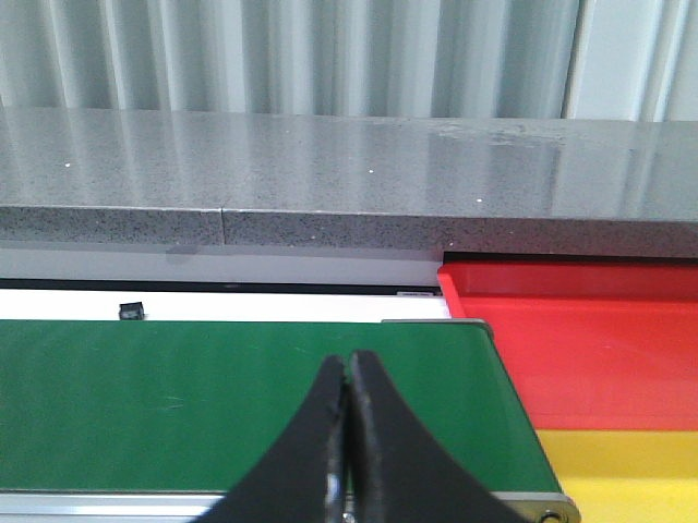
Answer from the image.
hey which is further back, the spot at pixel 336,192 or the spot at pixel 465,477
=> spot at pixel 336,192
Quick one: depth of the spot at pixel 244,95, in cm? Roughly is fine. Leave out the unit.
=> 96
Which is nearer in depth, the spot at pixel 274,393 or the spot at pixel 332,412?
=> spot at pixel 332,412
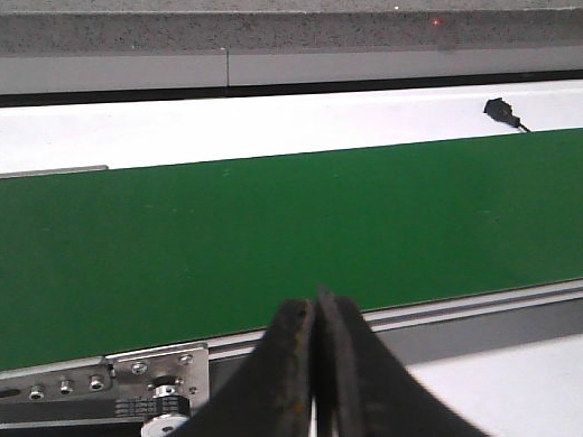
hey which is further back, the spot at pixel 253,353 or the spot at pixel 283,247
=> spot at pixel 283,247
Quick one: depth of the spot at pixel 359,167, in cm? Roughly is fine. Leave out the unit.
=> 41
Which is nearer in depth, the spot at pixel 108,312 or the spot at pixel 280,383?
=> spot at pixel 280,383
